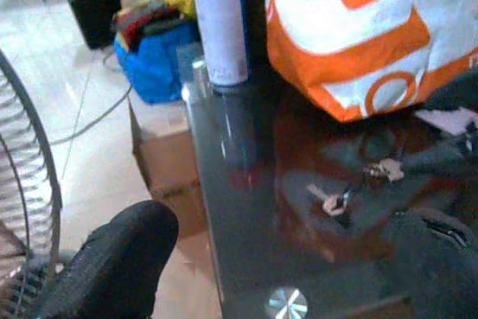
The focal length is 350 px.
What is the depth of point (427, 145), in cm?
36.9
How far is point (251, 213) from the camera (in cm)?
33.5
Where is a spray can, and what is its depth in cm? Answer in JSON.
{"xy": [220, 12], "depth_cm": 42.4}
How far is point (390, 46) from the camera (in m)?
0.35
